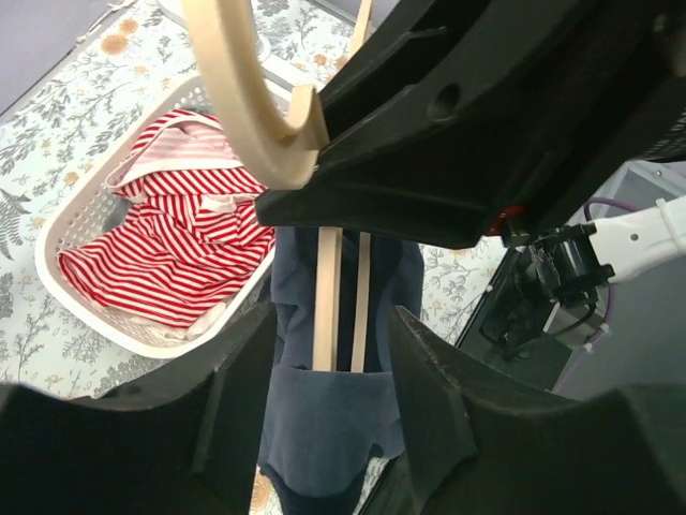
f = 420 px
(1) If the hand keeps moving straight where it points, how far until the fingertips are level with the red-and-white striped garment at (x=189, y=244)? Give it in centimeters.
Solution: around 25.8 cm
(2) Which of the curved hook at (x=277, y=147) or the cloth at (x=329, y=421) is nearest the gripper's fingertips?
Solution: the cloth
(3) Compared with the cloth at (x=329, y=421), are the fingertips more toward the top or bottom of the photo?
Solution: top
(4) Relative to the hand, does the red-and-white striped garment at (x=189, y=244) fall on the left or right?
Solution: left
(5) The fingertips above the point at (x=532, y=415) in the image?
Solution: yes
